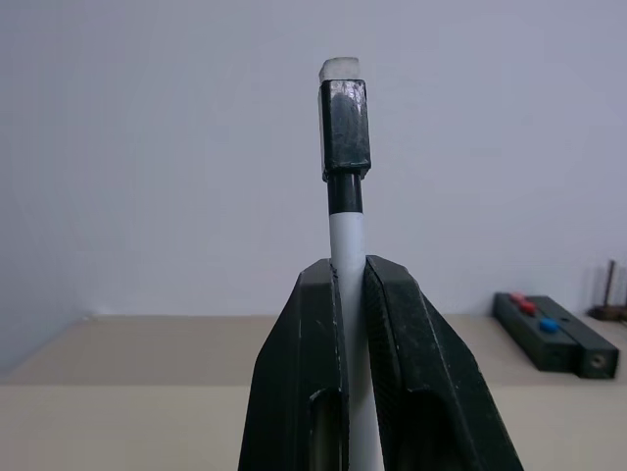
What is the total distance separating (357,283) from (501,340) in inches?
21.96

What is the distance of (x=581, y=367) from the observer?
1.520 ft

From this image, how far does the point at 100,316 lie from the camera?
2.006 ft

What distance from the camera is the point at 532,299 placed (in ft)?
1.961

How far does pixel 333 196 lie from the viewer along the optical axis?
100 mm

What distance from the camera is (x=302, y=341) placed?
0.064m

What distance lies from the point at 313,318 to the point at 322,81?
66mm

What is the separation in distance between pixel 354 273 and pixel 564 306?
0.702 metres

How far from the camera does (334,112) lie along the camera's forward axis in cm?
10.0

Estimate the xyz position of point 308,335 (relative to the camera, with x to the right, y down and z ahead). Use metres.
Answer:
(-0.001, 0.017, 0.066)

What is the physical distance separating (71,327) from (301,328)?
661 mm

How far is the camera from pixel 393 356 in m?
0.062

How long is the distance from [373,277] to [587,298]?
0.727m

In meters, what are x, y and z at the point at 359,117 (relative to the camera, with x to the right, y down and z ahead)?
(0.012, -0.031, 0.100)

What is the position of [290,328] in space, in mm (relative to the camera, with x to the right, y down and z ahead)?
(-4, 16, 69)

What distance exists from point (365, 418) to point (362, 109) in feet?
0.248

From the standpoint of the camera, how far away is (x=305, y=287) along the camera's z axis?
79mm

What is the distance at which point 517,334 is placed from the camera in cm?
54.3
